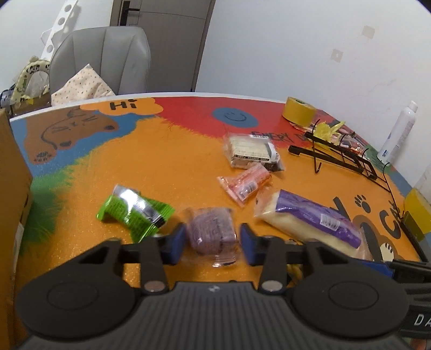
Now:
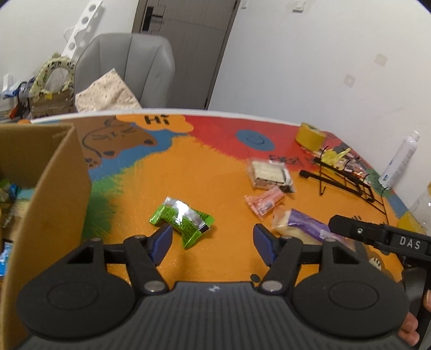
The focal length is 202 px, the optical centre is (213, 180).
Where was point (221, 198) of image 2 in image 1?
[190, 182]
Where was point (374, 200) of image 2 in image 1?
[376, 177]
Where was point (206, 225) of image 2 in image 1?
[162, 218]
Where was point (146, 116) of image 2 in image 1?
[112, 103]
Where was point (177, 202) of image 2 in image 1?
[126, 192]
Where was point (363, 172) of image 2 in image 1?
[361, 147]
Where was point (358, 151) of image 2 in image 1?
[352, 127]
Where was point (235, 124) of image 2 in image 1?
[212, 103]
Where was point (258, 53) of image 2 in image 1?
[240, 37]
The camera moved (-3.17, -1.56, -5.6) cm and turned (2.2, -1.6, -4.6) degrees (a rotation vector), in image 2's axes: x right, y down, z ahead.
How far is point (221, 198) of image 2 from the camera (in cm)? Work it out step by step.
In image 1: (190, 182)
Lens distortion: small
Without the rotation = (190, 182) rotated by (-2.2, 1.6, 4.6) degrees = (195, 188)
Parallax in x = 195 - 221 = -26 px
Pixels from centre = 195 - 213 = -18 px
Depth = (focal length * move right - pixels from centre * move ahead) / parallax = (202 * (-3.17) - (-18) * (-5.6)) / (-26) = (-640.34 - 100.8) / (-26) = -741.14 / (-26) = 28.5 cm
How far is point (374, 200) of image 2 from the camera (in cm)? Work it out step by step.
In image 1: (376, 177)
Lens distortion: too large to triangulate
Depth ≈ 39.6 cm
